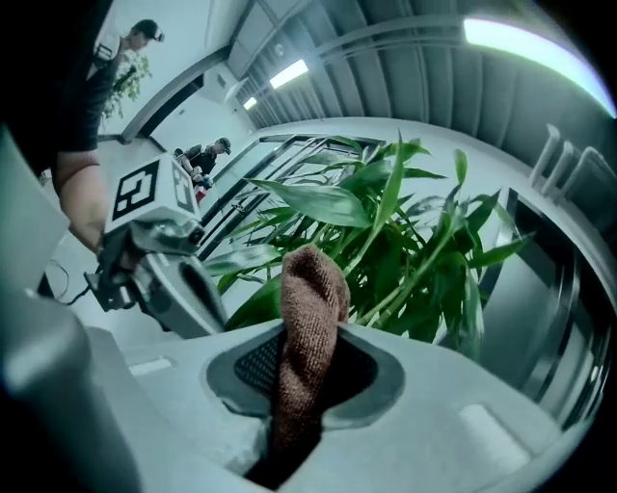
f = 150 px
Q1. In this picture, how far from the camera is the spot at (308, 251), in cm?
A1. Roughly 10.1 cm from the viewpoint.

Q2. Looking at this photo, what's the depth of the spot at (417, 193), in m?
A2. The camera is 0.784 m from the spot at (417, 193).

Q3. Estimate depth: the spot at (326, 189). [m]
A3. It's roughly 0.189 m from the lens.

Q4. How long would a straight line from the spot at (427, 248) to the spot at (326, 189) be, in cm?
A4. My estimate is 21.0 cm.

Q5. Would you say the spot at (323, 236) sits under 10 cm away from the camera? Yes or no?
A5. no

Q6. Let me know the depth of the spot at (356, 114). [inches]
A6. Its depth is about 69.8 in.

